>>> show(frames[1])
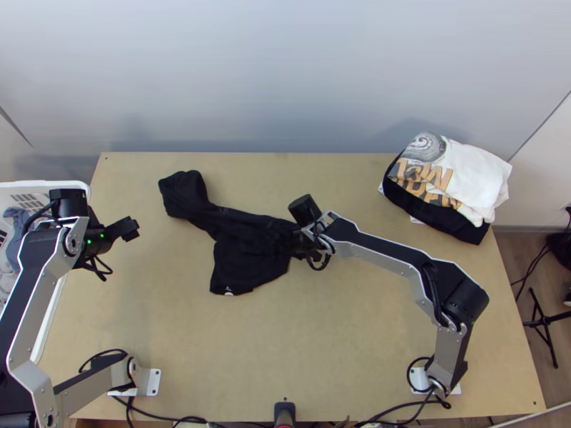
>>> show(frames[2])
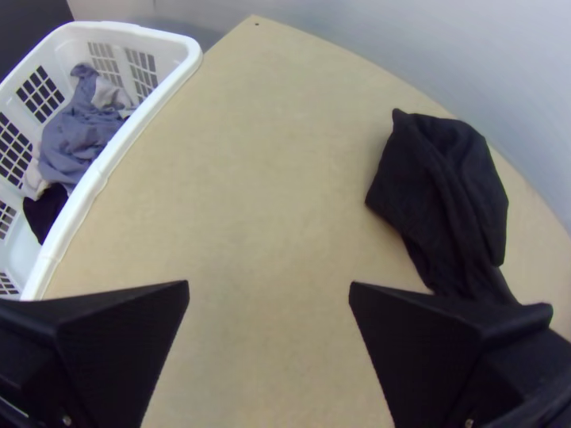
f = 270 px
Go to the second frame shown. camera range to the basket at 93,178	23 centimeters
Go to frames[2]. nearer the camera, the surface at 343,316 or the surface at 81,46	the surface at 343,316
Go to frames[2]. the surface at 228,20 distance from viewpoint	52 centimeters
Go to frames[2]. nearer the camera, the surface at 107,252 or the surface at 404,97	the surface at 107,252
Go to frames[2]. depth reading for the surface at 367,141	31 centimeters
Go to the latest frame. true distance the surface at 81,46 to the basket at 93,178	39 centimeters
